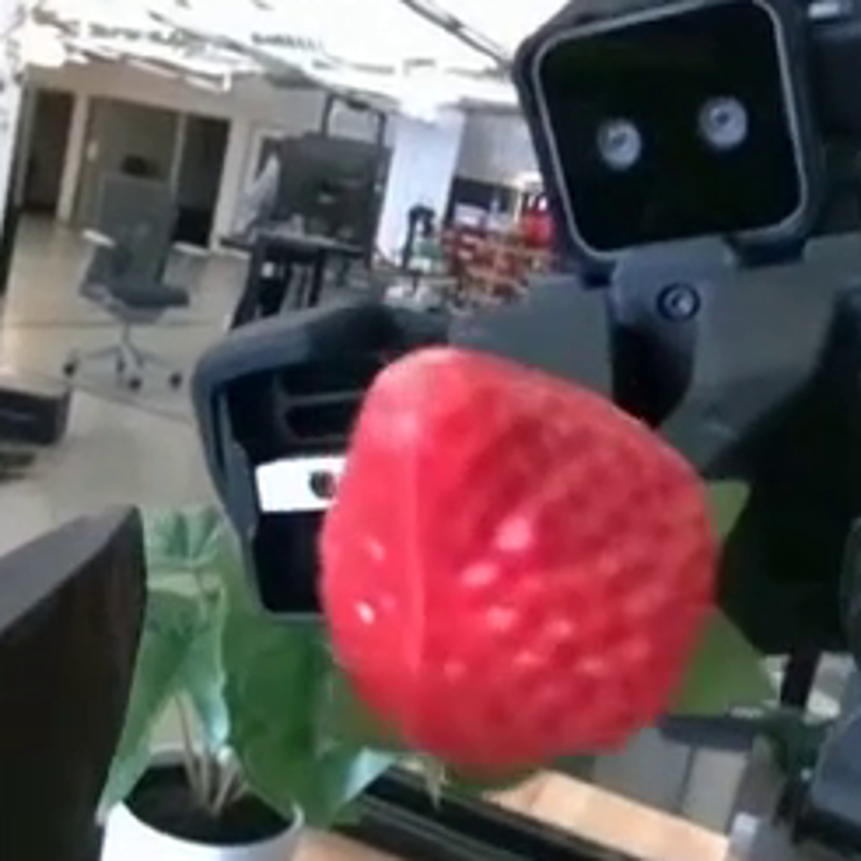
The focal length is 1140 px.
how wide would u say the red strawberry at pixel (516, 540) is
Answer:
3.1 cm
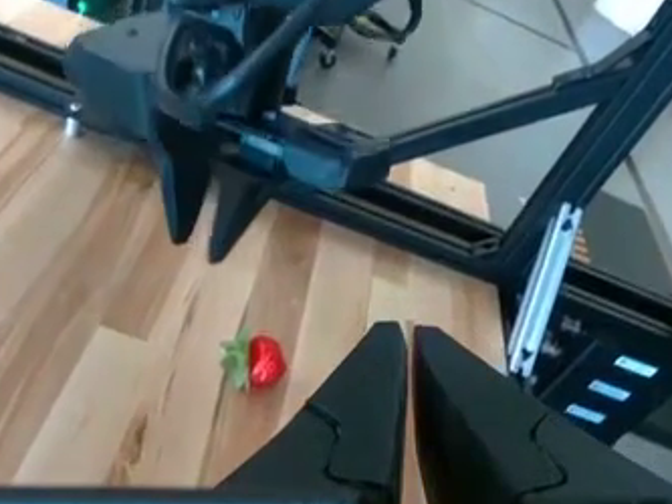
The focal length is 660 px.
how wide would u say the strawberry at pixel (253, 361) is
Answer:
4.3 cm
